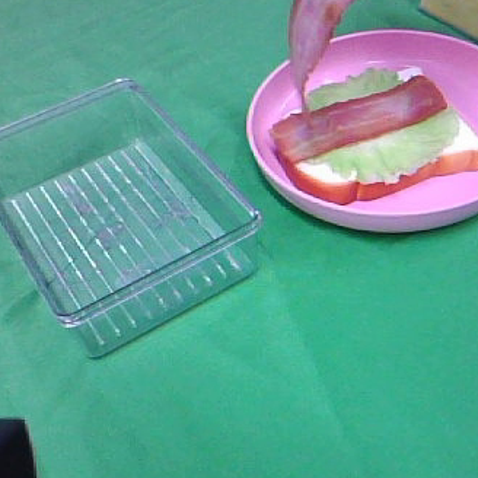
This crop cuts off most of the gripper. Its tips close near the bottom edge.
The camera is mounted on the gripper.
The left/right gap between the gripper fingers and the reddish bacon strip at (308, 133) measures 21 millimeters right.
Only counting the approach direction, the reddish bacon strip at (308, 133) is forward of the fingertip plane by 413 millimeters.
